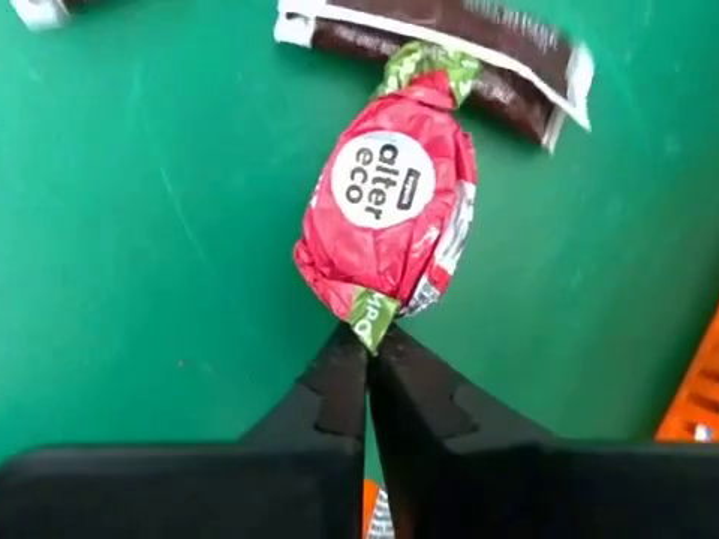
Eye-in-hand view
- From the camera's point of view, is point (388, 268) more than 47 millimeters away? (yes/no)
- yes
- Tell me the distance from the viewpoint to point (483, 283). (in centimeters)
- Point (483, 283) sits about 13.2 centimeters away.
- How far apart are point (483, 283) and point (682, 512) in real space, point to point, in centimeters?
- ~9.6 centimeters
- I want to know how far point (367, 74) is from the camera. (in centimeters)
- 12.4 centimeters or so.
